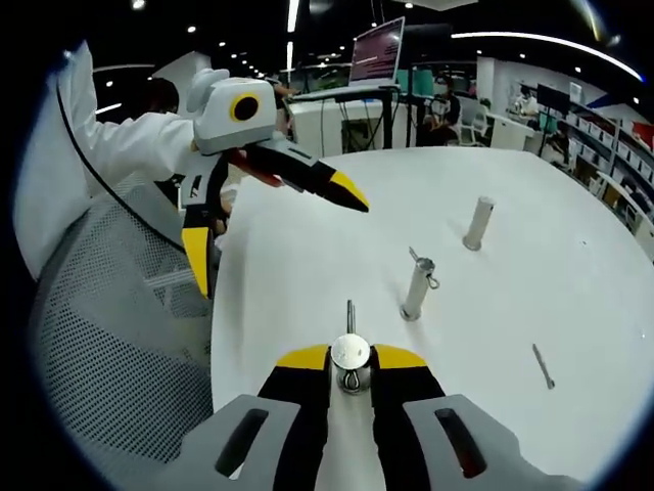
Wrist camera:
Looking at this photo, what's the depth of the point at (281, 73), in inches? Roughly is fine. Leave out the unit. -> 141
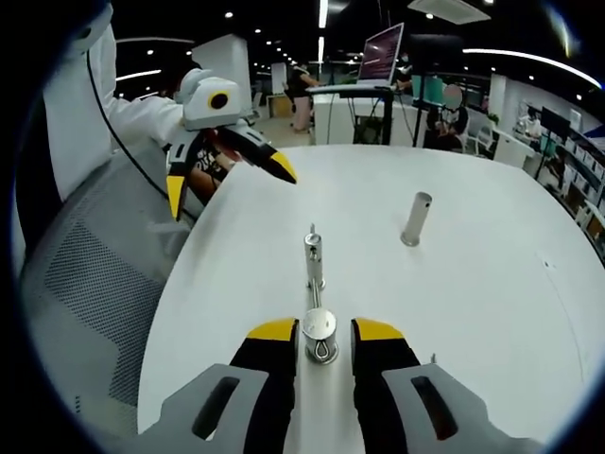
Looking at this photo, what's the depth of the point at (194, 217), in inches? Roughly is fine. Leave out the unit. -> 12
